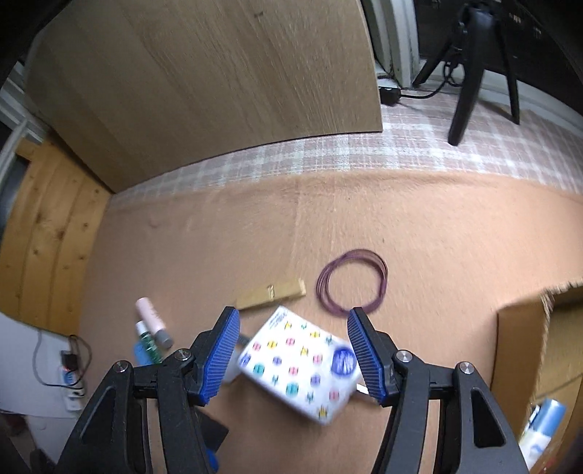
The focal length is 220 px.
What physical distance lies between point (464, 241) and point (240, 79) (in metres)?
0.254

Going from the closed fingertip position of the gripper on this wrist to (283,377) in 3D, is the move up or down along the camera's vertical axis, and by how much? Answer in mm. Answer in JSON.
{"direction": "down", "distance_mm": 40}

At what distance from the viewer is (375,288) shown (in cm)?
15.9

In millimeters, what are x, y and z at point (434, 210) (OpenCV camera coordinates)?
(118, -35, 158)

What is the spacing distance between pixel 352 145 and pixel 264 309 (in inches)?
7.15

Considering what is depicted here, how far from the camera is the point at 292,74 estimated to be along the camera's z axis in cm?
16.3

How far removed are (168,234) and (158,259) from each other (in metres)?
0.035

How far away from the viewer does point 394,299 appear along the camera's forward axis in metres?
0.151

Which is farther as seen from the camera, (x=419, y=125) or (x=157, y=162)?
(x=157, y=162)

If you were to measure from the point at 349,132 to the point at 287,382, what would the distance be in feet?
0.784

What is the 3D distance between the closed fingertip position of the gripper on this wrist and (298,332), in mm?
20

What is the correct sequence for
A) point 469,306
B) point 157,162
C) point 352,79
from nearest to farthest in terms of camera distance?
1. point 469,306
2. point 352,79
3. point 157,162

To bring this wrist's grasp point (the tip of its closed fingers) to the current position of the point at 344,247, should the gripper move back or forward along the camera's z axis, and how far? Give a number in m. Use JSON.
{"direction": "forward", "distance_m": 0.048}

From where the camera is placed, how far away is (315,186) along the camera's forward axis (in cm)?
20.3

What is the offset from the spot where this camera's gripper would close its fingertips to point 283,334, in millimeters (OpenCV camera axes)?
(-7, 17, 12)

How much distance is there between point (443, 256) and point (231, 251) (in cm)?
18.9

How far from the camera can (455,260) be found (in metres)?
0.141

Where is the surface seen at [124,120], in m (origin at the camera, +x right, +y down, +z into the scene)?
(-0.245, -0.194, 0.216)

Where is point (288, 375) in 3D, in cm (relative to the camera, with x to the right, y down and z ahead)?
(-0.2, 7.4, 12.3)

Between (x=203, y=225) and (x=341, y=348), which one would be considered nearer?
(x=341, y=348)

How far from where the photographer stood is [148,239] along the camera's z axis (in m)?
0.277

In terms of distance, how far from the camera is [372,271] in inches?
6.44

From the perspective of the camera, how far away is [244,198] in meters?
0.230

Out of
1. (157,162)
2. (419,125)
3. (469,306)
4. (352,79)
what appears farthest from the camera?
(157,162)

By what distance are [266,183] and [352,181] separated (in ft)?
0.289

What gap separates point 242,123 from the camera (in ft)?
0.742
